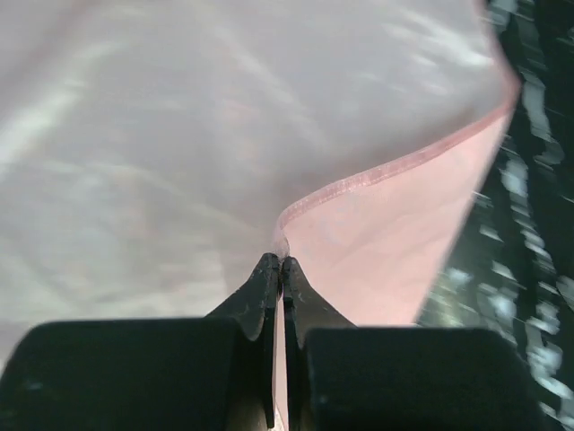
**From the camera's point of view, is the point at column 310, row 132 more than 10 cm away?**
yes

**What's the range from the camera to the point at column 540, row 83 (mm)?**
306 mm

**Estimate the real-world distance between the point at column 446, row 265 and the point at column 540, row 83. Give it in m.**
0.184 m

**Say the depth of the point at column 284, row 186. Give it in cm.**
27.3 cm

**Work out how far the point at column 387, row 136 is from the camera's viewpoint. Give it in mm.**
287 mm

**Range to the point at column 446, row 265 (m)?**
0.287 m

